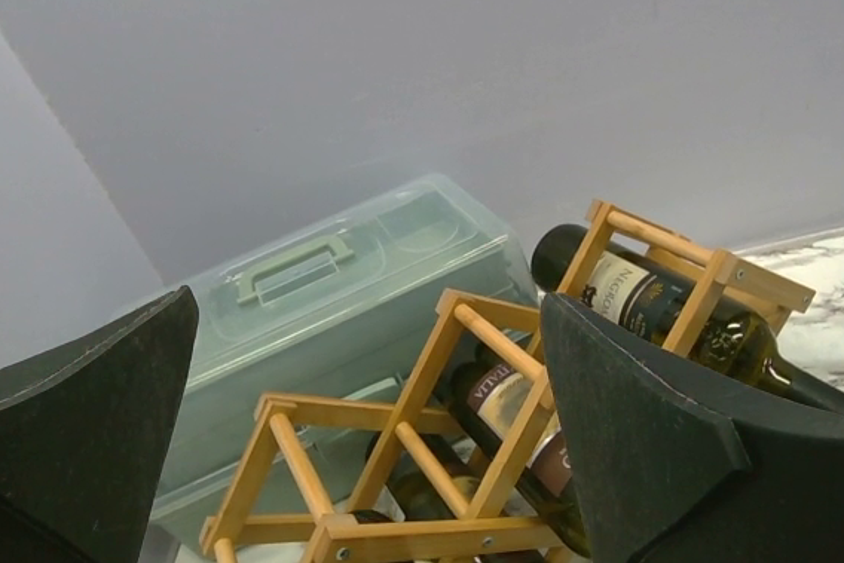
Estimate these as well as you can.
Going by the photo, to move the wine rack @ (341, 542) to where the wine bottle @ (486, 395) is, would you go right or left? right
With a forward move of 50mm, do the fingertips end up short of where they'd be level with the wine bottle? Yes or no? Yes.
